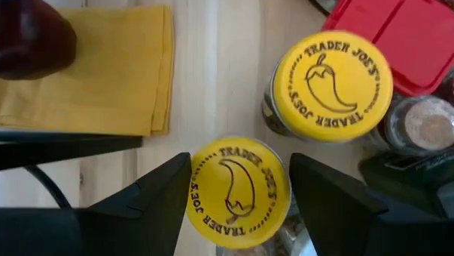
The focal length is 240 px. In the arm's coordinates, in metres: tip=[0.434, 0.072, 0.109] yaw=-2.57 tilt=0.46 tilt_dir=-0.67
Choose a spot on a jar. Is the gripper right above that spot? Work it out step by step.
Jar: pixel (419, 121)
Where the gripper would land: (238, 167)
Offset right in the image ≈ 0.105 m
Offset up in the image ≈ 0.023 m
Image right, in the arm's axes = (cos(yaw), sin(yaw)) = (cos(-2.57), sin(-2.57)) = (-0.841, -0.541)
Image up, in the arm's axes = (-sin(yaw), cos(yaw)) = (0.541, -0.841)
Move = offset right · image right + offset up · image up = 0.105 · (-0.841, -0.541) + 0.023 · (0.541, -0.841) = (-0.076, -0.076) m
Target = tip + move = (0.434, 0.072) + (-0.076, -0.076) = (0.358, -0.004) m
Distance to move = √((-0.076)² + (-0.076)²) = 0.107 m
Lined up (within 0.02 m)? 0.107 ≥ 0.02, so no
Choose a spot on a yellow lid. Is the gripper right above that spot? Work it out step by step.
Yellow lid: pixel (332, 81)
Where the gripper would land: (238, 167)
Offset right in the image ≈ 0.041 m
Offset up in the image ≈ 0.036 m
Image right, in the arm's axes = (cos(yaw), sin(yaw)) = (cos(-2.57), sin(-2.57)) = (-0.841, -0.541)
Image up, in the arm's axes = (-sin(yaw), cos(yaw)) = (0.541, -0.841)
Move = offset right · image right + offset up · image up = 0.041 · (-0.841, -0.541) + 0.036 · (0.541, -0.841) = (-0.015, -0.052) m
Target = tip + move = (0.434, 0.072) + (-0.015, -0.052) = (0.419, 0.020) m
Distance to move = √((-0.015)² + (-0.052)²) = 0.054 m
Lined up (within 0.02 m)? 0.054 ≥ 0.02, so no
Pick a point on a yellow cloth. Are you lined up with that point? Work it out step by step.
Yellow cloth: pixel (105, 97)
Where the gripper would land: (238, 167)
Offset right in the image ≈ -0.128 m
Offset up in the image ≈ 0.055 m
Image right, in the arm's axes = (cos(yaw), sin(yaw)) = (cos(-2.57), sin(-2.57)) = (-0.841, -0.541)
Image up, in the arm's axes = (-sin(yaw), cos(yaw)) = (0.541, -0.841)
Move = offset right · image right + offset up · image up = -0.128 · (-0.841, -0.541) + 0.055 · (0.541, -0.841) = (0.137, 0.023) m
Target = tip + move = (0.434, 0.072) + (0.137, 0.023) = (0.571, 0.095) m
Distance to move = √(0.137² + 0.023²) = 0.139 m
Lined up (within 0.02 m)? 0.139 ≥ 0.02, so no
